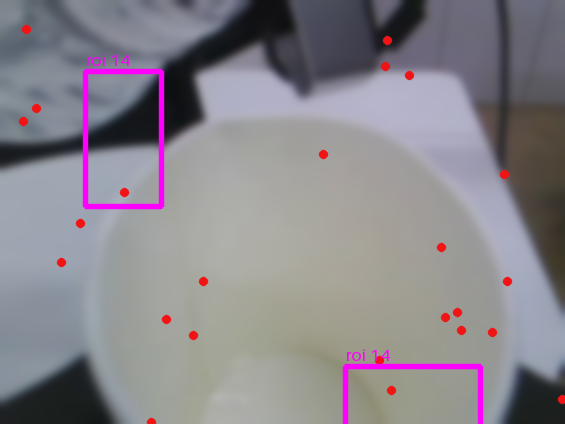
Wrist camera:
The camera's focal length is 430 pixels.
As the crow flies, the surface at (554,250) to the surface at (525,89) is 1.0m.
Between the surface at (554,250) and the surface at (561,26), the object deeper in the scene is the surface at (561,26).
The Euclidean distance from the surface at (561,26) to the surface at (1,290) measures 2.1m.
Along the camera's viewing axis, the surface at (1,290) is 0.3m out.
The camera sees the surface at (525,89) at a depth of 2.0m.
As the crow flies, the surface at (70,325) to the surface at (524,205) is 1.6m.
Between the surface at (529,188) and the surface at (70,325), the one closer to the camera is the surface at (70,325).
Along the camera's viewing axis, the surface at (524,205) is 1.5m out.
